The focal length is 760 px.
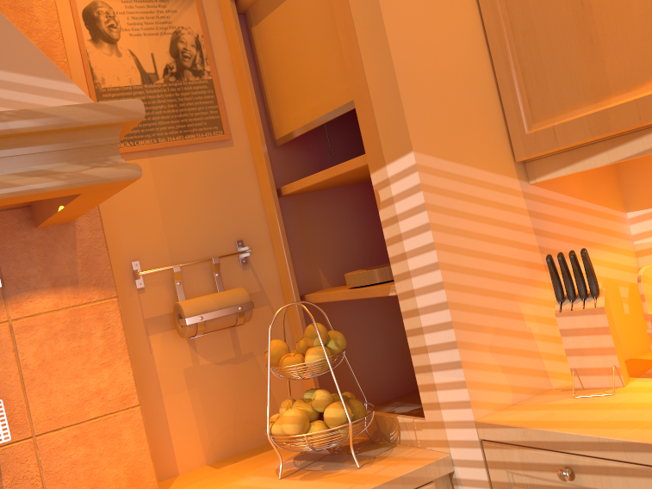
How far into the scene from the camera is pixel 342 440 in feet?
5.67

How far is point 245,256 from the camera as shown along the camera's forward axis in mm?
2107

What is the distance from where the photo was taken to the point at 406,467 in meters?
1.61

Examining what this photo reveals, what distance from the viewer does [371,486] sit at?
60.5 inches

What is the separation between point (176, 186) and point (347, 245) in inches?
21.8

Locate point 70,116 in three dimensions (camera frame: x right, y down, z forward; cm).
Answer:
(-41, -20, 121)

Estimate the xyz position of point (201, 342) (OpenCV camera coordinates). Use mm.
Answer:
(-328, 258, 2018)

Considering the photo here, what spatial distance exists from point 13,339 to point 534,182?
1192 mm

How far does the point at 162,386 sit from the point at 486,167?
3.20 ft

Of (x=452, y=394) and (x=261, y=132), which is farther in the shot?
(x=261, y=132)

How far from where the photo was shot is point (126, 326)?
6.30 ft

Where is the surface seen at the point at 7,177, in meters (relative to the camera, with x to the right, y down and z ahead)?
(-0.50, -0.10, 1.18)

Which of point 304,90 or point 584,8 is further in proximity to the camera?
point 304,90

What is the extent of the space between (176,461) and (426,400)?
0.69 meters

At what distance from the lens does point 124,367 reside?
5.77 ft

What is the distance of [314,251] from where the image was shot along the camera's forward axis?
2.23m

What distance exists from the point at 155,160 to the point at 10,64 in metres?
0.74

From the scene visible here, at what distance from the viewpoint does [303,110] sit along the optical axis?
201 centimetres

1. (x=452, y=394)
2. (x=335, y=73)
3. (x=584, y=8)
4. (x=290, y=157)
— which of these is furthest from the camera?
(x=290, y=157)

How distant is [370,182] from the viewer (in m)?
2.36

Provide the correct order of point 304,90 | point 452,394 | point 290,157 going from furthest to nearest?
point 290,157
point 304,90
point 452,394

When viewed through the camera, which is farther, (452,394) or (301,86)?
(301,86)

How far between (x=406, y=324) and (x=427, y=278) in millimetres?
146
